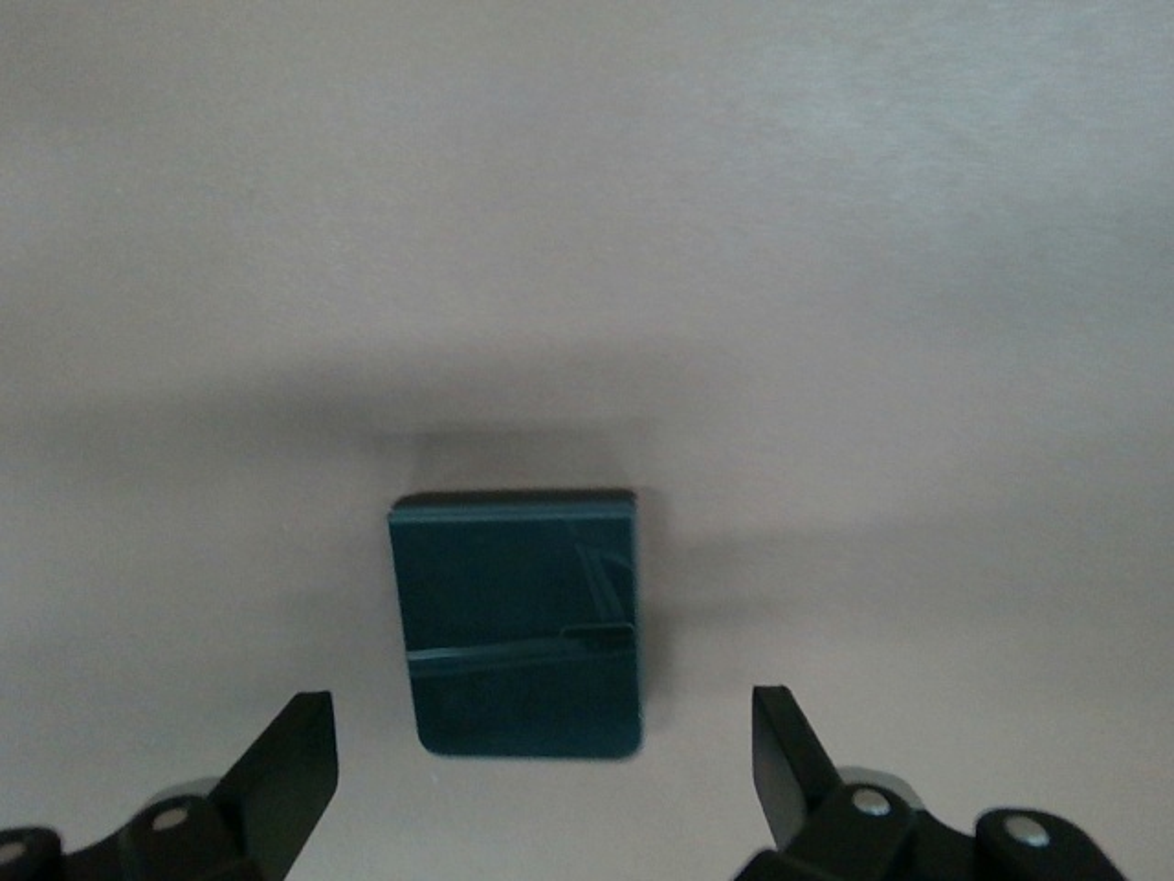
In reality, the phone is 7 centimeters wide.
The phone sits 21 centimeters from the camera.
